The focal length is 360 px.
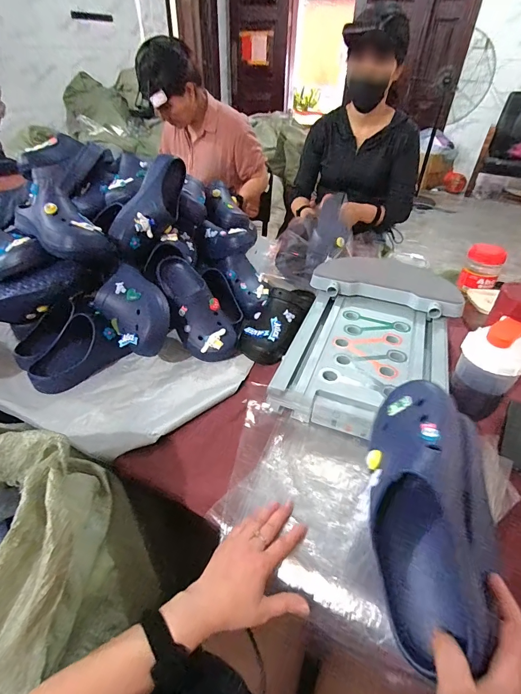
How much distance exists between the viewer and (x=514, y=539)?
490 millimetres

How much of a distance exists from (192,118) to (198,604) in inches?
65.69

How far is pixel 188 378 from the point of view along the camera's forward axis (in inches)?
28.91

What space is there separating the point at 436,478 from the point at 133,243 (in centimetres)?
76.9

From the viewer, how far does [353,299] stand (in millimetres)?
885

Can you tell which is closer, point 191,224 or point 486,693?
point 486,693

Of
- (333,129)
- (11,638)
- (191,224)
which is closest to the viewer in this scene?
(11,638)

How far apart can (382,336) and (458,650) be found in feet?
1.786

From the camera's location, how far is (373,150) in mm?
1298

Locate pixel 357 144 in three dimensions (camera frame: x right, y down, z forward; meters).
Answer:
(0.351, -0.736, 1.293)

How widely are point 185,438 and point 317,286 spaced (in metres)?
0.497

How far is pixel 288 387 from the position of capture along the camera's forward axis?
2.076ft

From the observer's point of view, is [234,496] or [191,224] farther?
[191,224]

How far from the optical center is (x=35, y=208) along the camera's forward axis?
2.568 ft

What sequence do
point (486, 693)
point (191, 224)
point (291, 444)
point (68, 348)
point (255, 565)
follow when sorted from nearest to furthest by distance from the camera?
point (486, 693)
point (255, 565)
point (291, 444)
point (68, 348)
point (191, 224)

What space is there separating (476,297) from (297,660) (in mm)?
863

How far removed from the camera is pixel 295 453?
23.22 inches

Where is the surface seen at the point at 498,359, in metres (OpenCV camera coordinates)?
(0.378, 0.021, 0.564)

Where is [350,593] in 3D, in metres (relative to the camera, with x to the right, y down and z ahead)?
(0.112, 0.307, 0.442)

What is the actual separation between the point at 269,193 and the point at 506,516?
174.8cm

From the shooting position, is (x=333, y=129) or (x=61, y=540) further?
(x=333, y=129)

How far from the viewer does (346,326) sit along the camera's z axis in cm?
78.2

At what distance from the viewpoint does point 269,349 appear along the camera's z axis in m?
0.752
